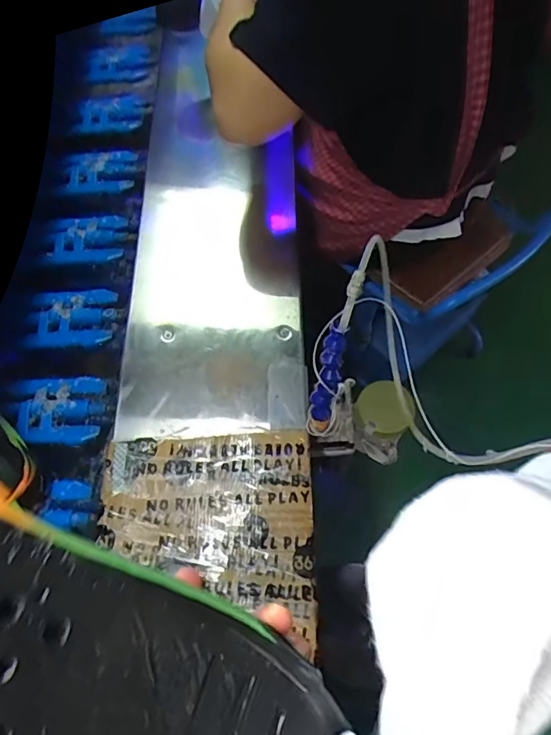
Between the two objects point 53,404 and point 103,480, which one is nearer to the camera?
point 103,480

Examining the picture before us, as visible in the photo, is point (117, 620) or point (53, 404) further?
point (53, 404)

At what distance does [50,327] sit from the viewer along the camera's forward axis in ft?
2.367

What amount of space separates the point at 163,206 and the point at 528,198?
916mm

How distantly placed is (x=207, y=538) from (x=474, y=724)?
1.386 feet

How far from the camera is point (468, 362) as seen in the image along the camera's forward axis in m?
1.495

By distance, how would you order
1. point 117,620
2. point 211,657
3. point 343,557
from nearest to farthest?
point 117,620
point 211,657
point 343,557

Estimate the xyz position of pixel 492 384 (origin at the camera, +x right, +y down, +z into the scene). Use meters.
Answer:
(0.656, 0.050, 1.511)

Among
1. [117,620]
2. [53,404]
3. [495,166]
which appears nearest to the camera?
[117,620]

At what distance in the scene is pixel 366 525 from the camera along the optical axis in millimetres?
1281

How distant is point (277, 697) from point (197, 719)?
0.125 ft

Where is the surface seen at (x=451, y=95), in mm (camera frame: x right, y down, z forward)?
(247, -381, 700)

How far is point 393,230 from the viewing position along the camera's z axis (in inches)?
34.25

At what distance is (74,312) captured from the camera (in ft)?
2.383

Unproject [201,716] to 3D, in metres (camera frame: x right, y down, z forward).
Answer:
(-0.029, 0.138, 0.197)

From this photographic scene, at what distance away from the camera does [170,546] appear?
55.5cm

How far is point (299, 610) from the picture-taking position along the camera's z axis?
0.525 m

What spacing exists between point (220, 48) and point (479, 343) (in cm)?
111.7

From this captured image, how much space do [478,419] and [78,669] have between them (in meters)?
1.554

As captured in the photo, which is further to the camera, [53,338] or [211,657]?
[53,338]

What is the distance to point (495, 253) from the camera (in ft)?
3.424

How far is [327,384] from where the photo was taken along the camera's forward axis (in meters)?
0.552
